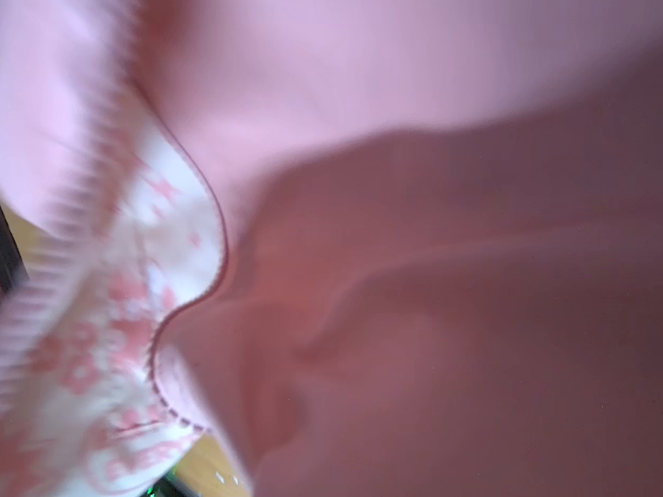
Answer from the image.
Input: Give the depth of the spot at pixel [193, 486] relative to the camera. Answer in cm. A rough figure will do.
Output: Around 33 cm
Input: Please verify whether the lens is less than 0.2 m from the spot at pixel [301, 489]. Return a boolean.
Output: True
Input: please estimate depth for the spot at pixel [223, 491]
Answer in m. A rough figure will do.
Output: Around 0.29 m
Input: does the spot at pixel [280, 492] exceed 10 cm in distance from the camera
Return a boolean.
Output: False
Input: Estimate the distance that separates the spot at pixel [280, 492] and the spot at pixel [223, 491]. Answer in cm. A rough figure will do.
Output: Around 28 cm
